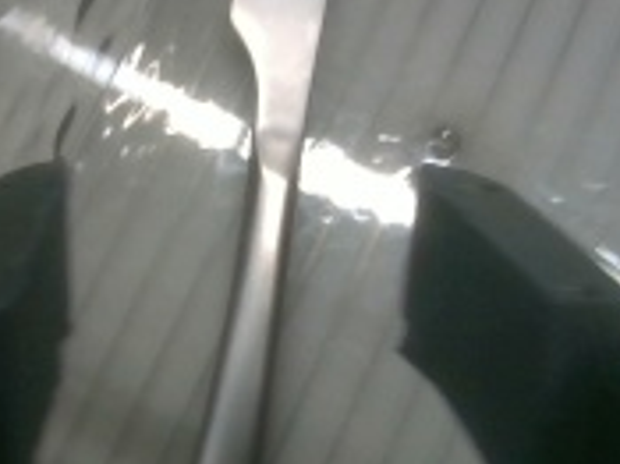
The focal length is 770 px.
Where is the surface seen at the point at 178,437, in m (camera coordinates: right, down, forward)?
(-0.029, 0.044, 0.168)

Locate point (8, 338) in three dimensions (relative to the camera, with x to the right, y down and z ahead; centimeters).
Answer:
(-2.8, 1.0, 6.8)

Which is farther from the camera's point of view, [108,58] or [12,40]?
[108,58]

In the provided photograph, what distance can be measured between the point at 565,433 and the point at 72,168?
0.403 feet

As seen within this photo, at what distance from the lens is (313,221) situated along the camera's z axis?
175 mm

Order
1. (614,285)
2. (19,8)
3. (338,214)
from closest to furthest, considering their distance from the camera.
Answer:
(614,285) < (19,8) < (338,214)

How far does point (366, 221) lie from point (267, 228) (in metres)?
0.022

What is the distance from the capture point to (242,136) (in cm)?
17.6

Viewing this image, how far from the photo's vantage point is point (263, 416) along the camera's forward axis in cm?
16.9

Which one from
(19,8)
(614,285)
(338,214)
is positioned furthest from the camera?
(338,214)

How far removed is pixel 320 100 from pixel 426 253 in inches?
3.24

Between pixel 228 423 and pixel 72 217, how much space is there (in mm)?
57

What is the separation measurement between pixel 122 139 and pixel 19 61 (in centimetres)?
5.0

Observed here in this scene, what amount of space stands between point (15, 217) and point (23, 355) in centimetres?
1.8

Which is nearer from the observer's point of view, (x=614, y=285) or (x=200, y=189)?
(x=614, y=285)

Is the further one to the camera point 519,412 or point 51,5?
point 51,5

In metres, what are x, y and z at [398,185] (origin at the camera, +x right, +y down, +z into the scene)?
(0.019, -0.011, 0.177)

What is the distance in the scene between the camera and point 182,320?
17.0 centimetres

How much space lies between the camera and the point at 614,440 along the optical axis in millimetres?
80

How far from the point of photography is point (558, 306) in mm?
78

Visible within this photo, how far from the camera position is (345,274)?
174 mm

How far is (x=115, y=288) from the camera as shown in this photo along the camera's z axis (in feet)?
0.556

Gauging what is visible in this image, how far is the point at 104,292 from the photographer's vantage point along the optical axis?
0.556 feet
